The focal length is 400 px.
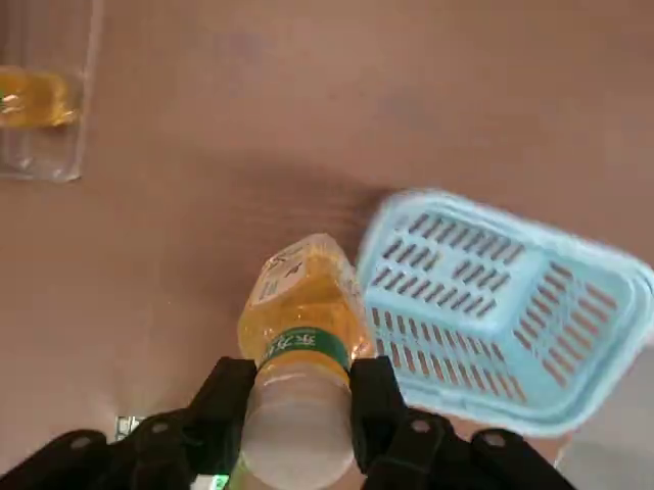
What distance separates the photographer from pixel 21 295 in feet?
1.957

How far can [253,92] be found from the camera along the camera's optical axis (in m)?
0.503

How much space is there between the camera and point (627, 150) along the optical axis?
1.748ft

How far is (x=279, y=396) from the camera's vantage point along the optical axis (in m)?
0.117

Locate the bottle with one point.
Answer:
[301,311]

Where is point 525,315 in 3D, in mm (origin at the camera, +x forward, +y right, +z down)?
(582, 289, 99)

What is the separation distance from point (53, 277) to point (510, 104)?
693mm

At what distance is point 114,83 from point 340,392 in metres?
0.532

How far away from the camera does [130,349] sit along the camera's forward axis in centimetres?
63.2

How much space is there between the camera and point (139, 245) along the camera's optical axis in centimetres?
57.1

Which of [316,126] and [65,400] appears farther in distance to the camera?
[65,400]

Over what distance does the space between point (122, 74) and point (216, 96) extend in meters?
0.119

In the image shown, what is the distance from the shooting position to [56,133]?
1.686ft

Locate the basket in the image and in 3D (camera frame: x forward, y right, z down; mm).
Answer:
[480,306], at (610, 233, 89)

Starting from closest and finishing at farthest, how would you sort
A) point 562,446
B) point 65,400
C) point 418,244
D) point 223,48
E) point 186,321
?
point 223,48 → point 418,244 → point 186,321 → point 65,400 → point 562,446

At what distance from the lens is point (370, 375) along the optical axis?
0.128 meters

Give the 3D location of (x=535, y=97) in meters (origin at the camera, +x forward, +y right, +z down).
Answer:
(0.508, 0.267, -0.197)

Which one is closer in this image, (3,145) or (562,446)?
(3,145)

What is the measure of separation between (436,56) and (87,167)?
0.483 m
